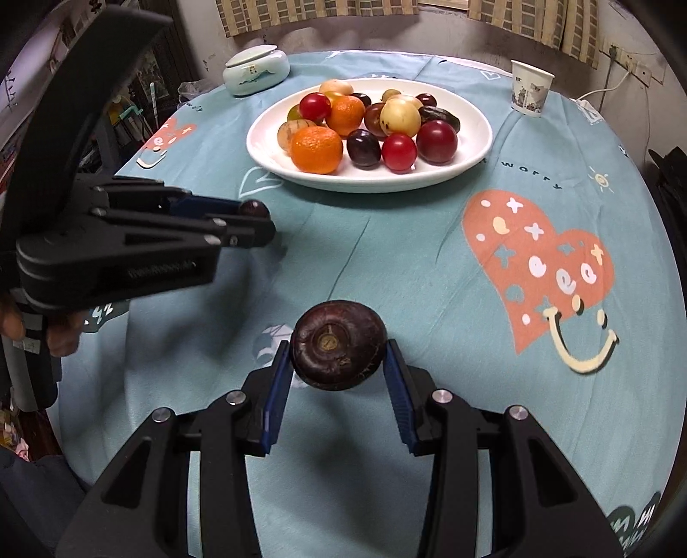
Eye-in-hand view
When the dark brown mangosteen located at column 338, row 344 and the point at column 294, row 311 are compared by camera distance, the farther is the point at column 294, row 311.
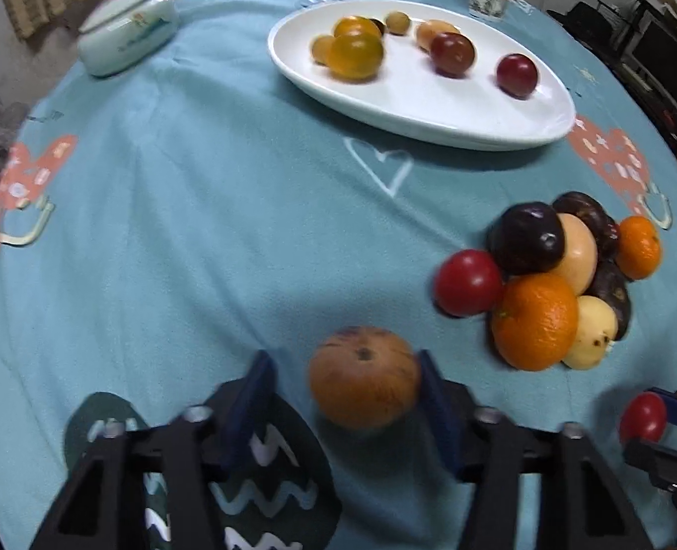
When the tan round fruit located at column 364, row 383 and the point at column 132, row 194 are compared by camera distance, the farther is the point at column 132, row 194.
